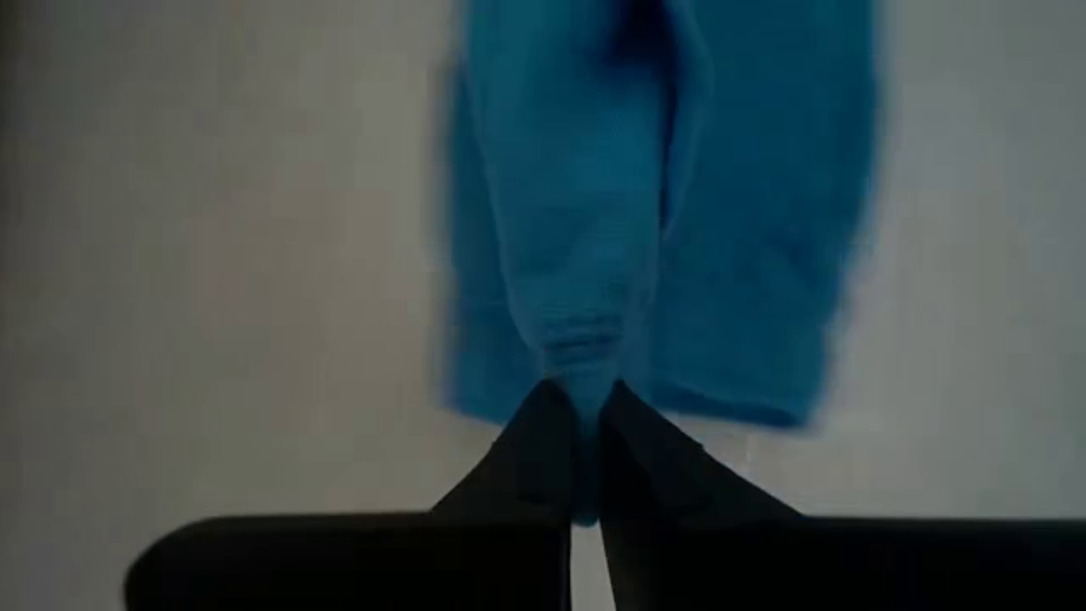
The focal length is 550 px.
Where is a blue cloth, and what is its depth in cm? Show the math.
Position in the image: (740, 143)
Edge pixels: (448, 215), (861, 215)
Size in pixels = 861 − 448 = 413 px
Physical size ≈ 14.4 cm
Depth = focal length × physical size ÷ size in pixels = 550 × 14.4 ÷ 413 = 19.2 cm
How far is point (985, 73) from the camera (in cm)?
19.0
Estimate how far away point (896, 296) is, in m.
0.19
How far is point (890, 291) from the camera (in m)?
0.19
